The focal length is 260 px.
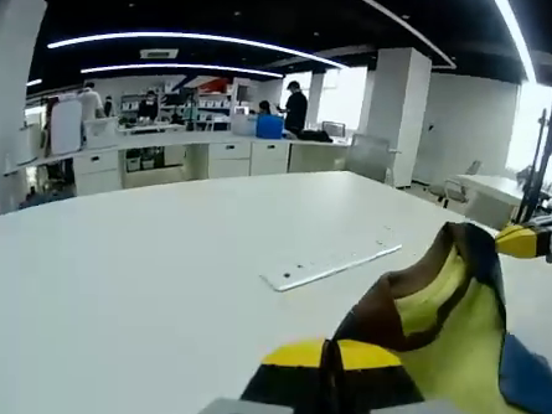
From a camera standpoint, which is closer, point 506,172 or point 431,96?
point 506,172

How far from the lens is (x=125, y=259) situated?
37.6 cm

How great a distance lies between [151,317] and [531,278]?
702mm

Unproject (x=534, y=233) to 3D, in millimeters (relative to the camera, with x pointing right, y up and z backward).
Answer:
(243, -20, -157)

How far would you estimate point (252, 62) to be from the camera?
6307 millimetres

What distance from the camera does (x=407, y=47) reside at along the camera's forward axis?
3.546 meters

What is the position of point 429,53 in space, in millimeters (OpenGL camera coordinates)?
(2579, 2888, -3532)

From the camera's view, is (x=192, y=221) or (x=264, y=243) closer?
(x=264, y=243)

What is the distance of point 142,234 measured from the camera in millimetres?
461

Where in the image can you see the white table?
(106, 298)

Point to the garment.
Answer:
(465, 322)

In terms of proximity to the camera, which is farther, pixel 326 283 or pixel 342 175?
pixel 342 175

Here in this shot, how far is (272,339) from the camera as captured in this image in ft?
0.832

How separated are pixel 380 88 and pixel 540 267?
4.433 m

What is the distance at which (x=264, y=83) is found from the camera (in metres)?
6.557

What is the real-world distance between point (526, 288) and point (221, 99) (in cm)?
659.5

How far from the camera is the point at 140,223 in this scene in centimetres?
50.6

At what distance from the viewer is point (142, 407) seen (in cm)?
15.6

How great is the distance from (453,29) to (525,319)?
4.149 meters
